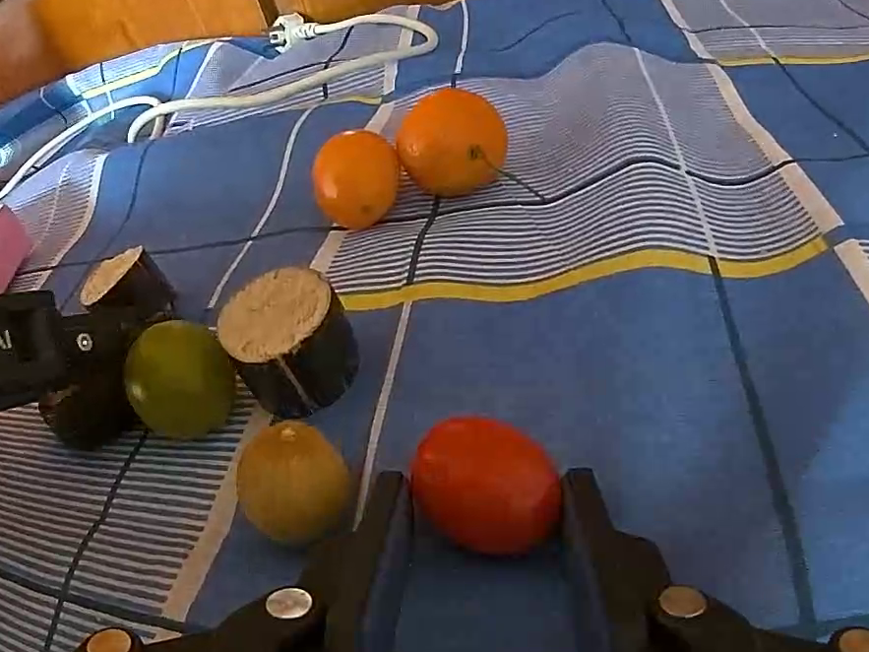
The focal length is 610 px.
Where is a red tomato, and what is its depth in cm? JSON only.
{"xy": [482, 481], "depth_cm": 11.1}
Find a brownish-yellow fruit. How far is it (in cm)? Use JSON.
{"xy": [296, 489], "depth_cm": 12.0}
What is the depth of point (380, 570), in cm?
8.8
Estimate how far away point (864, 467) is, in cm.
10.8
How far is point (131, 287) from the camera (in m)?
0.189
